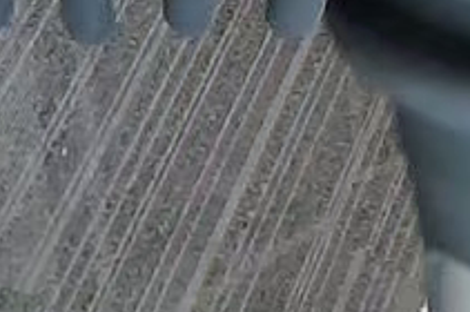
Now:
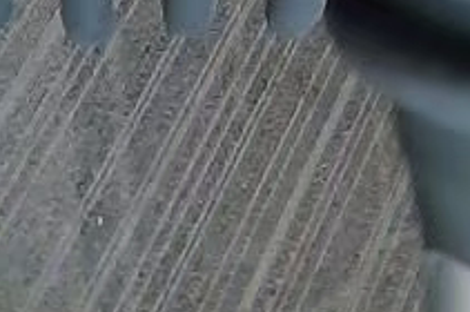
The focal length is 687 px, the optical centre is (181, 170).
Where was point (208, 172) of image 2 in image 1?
[176, 102]
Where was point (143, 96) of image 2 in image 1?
hidden
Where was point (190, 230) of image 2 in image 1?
[158, 162]
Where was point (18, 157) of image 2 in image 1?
out of view
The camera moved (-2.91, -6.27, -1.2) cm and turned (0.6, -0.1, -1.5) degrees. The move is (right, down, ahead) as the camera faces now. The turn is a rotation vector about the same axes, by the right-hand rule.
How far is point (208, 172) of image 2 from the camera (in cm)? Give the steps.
Match in image 1: (176, 102)
Lens distortion: small
With the camera's turn undone = (176, 102) rotated by (-0.6, 0.1, 1.5) degrees = (179, 109)
Shift in y = 109 - 172 = -63 px
Pixels from centre = 109 - 170 = -61 px
Depth = (focal length * move down - pixels from centre * move ahead) / shift = (687 * (-6.27) - (-61) * (-1.2)) / (-63) = (-4307.49 - 73.2) / (-63) = -4380.69 / (-63) = 69.5 cm
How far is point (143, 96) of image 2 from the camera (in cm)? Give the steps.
Match in image 1: hidden, so can't triangulate
Depth by eye: about 67.7 cm
